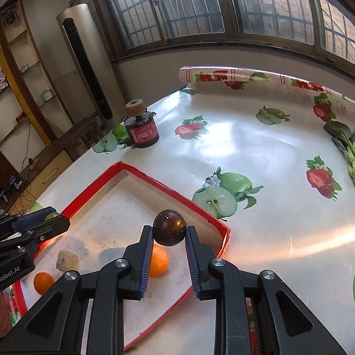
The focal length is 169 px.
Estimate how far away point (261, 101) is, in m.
0.352
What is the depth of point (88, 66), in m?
1.244
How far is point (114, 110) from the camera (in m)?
1.726
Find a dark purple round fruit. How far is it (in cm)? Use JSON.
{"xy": [170, 227], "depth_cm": 11.9}
